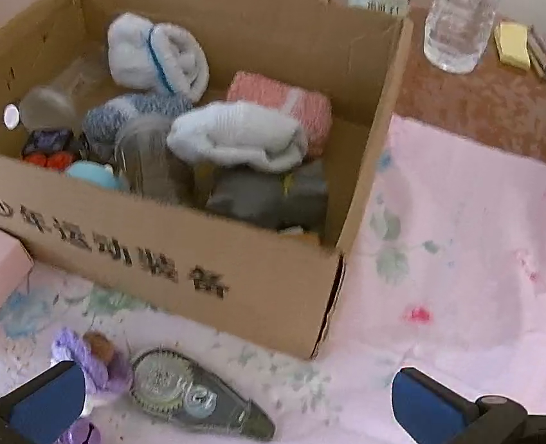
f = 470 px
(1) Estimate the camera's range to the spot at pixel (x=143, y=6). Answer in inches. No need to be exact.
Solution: 15 inches
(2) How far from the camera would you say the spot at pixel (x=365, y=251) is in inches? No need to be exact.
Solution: 12 inches
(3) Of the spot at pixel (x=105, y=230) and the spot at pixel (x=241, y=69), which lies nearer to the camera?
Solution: The spot at pixel (x=105, y=230)
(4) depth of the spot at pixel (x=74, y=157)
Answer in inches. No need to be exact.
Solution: 13 inches
